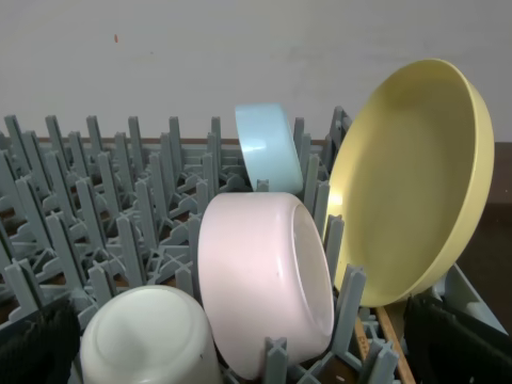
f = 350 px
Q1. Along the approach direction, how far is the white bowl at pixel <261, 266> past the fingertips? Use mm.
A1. 71

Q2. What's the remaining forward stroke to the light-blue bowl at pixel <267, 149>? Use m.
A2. 0.233

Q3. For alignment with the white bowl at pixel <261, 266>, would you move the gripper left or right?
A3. right

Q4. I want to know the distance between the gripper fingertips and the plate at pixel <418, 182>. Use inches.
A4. 8.2

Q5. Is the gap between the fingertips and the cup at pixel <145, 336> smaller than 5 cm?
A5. Nope.

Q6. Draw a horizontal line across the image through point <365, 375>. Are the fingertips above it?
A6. Yep.

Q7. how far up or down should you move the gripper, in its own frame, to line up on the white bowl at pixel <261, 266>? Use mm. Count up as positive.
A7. -38

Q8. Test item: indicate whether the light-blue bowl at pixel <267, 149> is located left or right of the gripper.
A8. right

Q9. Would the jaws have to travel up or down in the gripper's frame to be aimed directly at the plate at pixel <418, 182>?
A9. down

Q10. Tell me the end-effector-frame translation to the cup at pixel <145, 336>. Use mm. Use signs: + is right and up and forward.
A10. -40, -52, 38

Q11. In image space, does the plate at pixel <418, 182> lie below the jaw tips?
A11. Nope.

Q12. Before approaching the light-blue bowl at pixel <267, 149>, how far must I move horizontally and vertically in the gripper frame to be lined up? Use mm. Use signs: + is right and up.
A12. 27, -33

